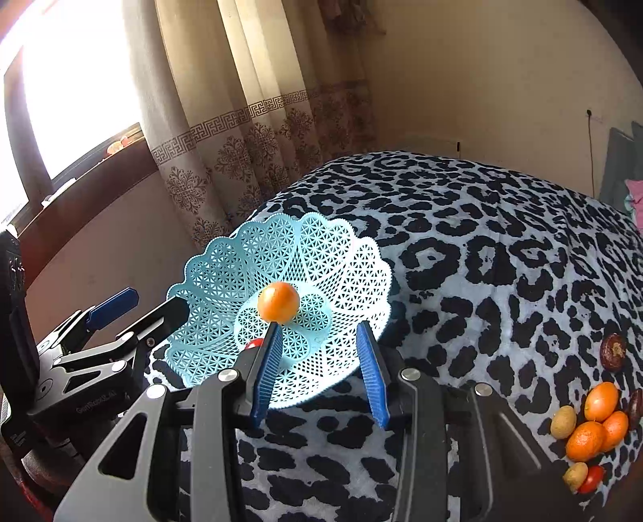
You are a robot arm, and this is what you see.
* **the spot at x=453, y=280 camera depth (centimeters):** 23.5
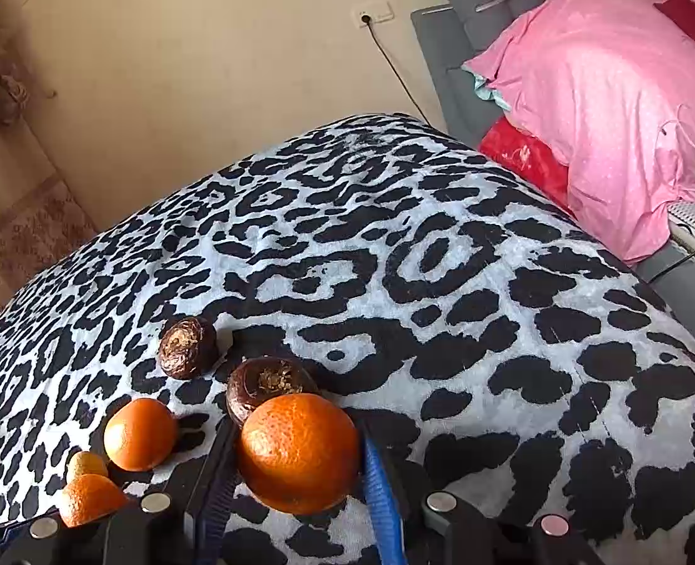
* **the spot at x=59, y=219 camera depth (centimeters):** 133.1
